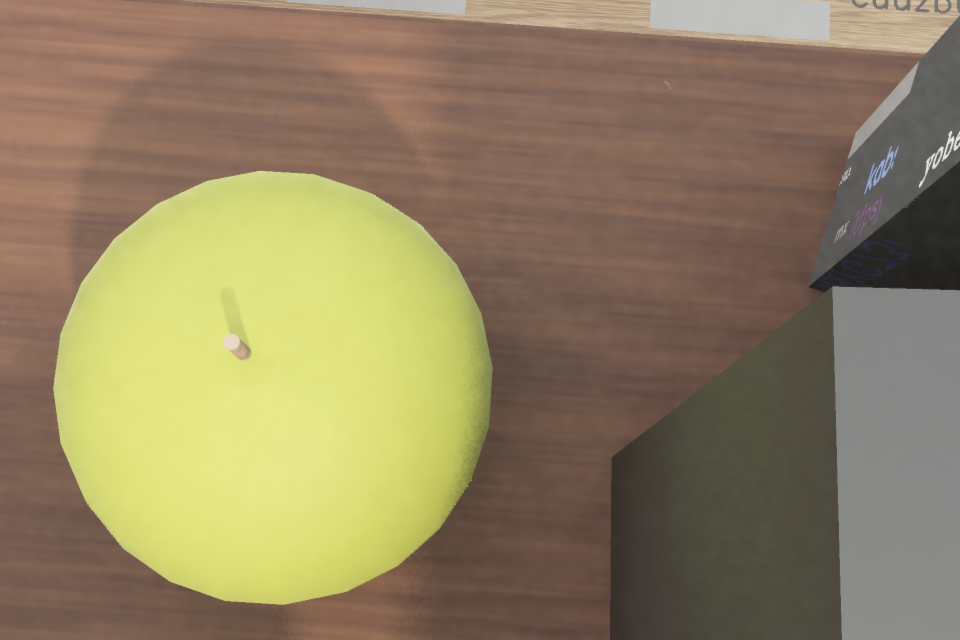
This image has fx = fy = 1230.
> Next: pixel (367, 428) or pixel (38, 597), which is closer to the camera?
pixel (367, 428)
> Out of pixel (908, 478) and pixel (271, 101), which one is the farther away?
pixel (271, 101)
> For this image, determine the depth of pixel (398, 360). Round it.
around 20 cm
> Looking at this photo, what's the depth of pixel (373, 485)? Round it.
around 20 cm
> What's the 3D distance pixel (38, 597) to pixel (398, 360)? Round it.
around 11 cm
> Distance, pixel (271, 101) to pixel (80, 425)? Round it.
around 11 cm
> Estimate the distance from the camera to pixel (80, 425). Round it.
around 21 cm
